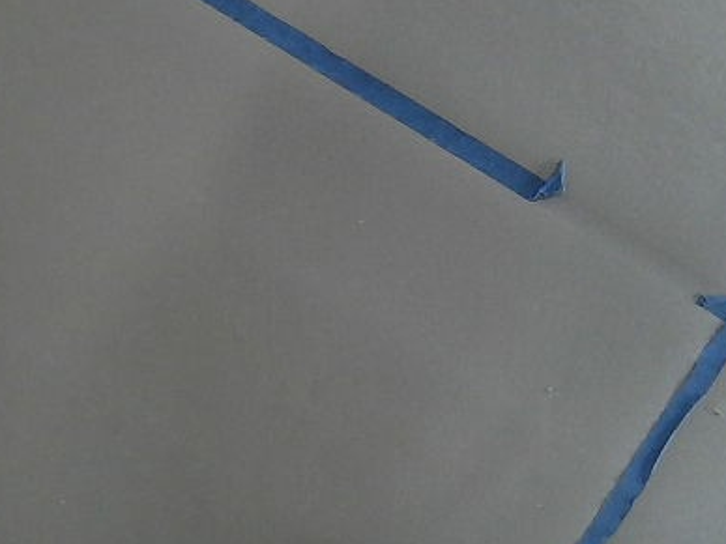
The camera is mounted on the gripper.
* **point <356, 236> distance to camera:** 34.7 centimetres
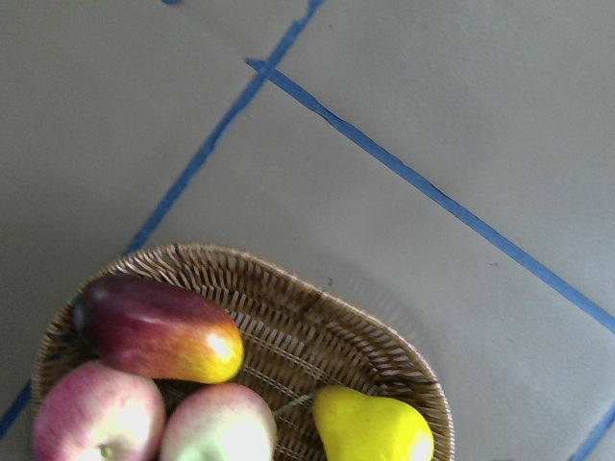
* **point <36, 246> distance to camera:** 35.8 centimetres
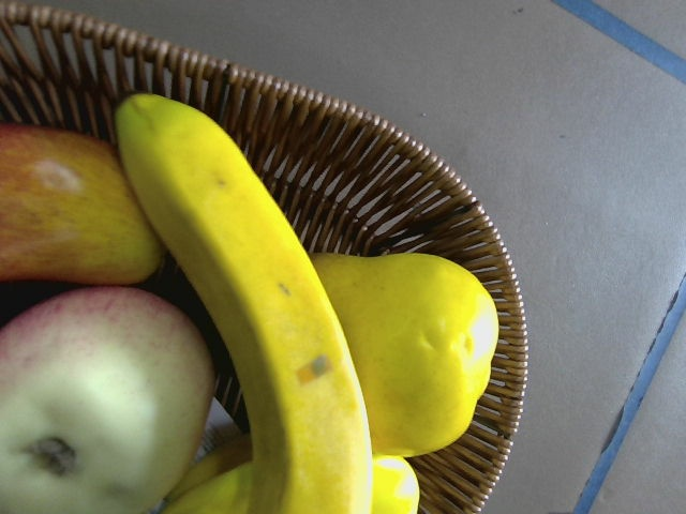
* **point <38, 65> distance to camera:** 17.4 centimetres
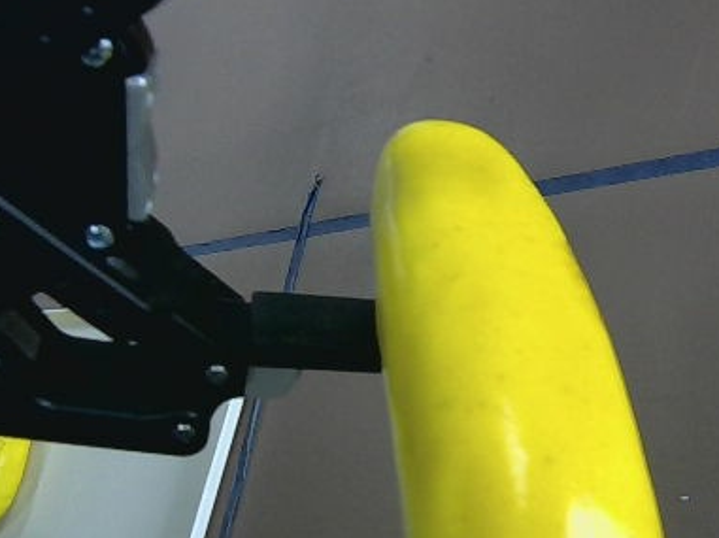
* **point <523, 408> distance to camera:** 12.4 centimetres
